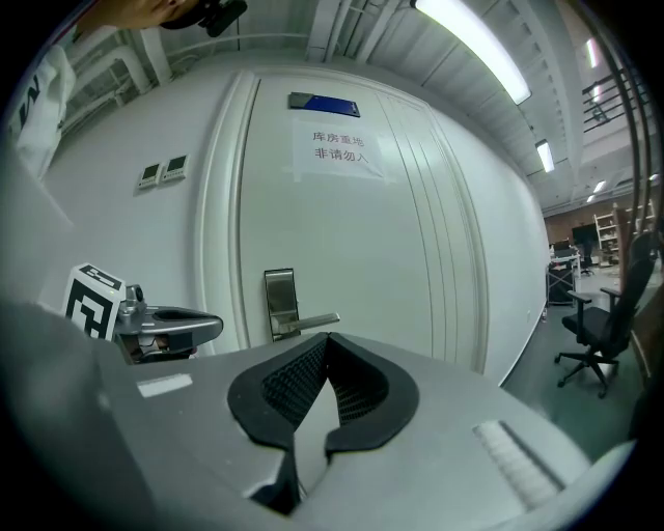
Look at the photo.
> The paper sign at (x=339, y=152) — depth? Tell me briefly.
Somewhere near 44.5 centimetres.
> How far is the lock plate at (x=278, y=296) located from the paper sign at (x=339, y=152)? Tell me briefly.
Approximately 46.5 centimetres.
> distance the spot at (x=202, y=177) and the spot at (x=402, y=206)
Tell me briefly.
60.2 centimetres or so.
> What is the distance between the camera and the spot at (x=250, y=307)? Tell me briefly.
34.1 centimetres.
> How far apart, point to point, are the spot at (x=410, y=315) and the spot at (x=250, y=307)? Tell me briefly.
Estimated: 45.4 centimetres.
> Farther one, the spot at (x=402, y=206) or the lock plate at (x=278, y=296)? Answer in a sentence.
The spot at (x=402, y=206), it's more distant.
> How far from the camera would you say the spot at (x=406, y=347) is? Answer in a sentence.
I'd estimate 43.3 centimetres.
